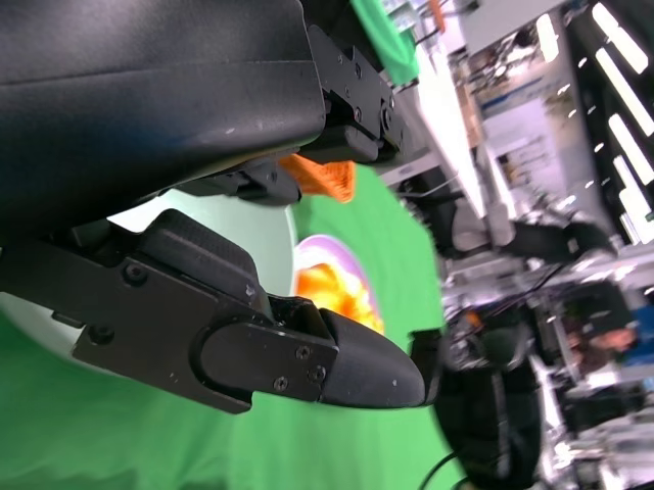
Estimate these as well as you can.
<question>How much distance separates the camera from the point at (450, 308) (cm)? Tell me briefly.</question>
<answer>Relative to the camera, the point at (450, 308) sits at a depth of 283.9 cm.</answer>
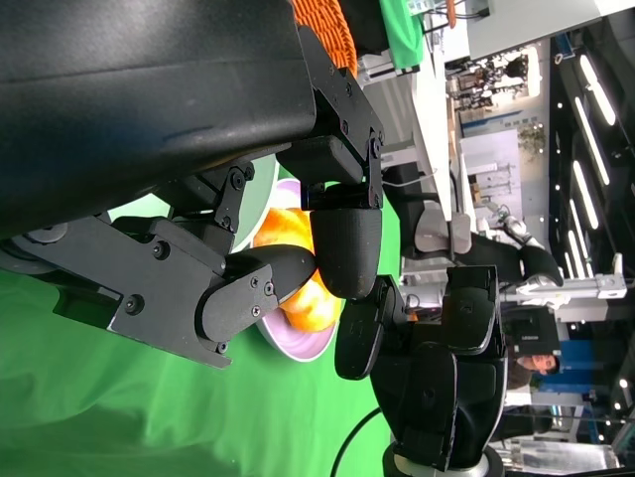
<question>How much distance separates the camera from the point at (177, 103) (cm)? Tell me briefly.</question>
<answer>Relative to the camera, the point at (177, 103) sits at a depth of 7.4 cm.</answer>
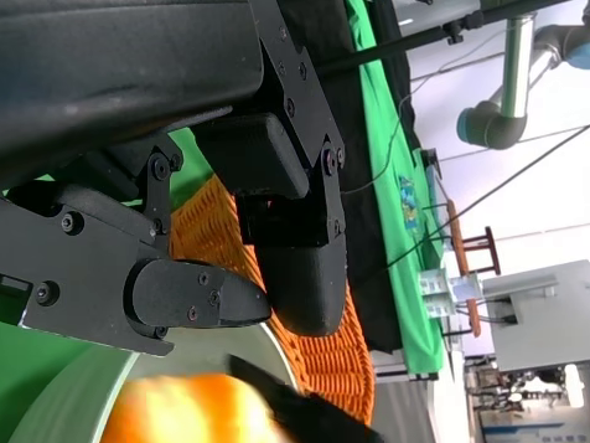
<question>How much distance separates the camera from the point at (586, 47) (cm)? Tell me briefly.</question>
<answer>Relative to the camera, the point at (586, 47) sits at a depth of 150.9 cm.</answer>
